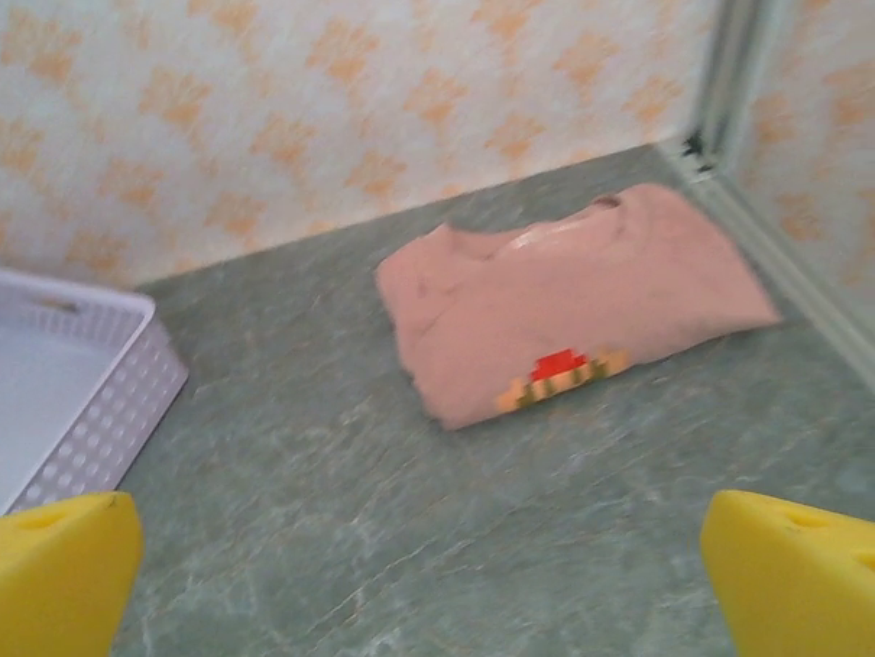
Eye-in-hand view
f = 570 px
(1) State the lateral offset of the pink folded shirt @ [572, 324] with respect to the gripper tips.
Solution: Right: 108 millimetres.
(2) how much further does the gripper need to advance to be level with the pink folded shirt
Solution: 284 millimetres.
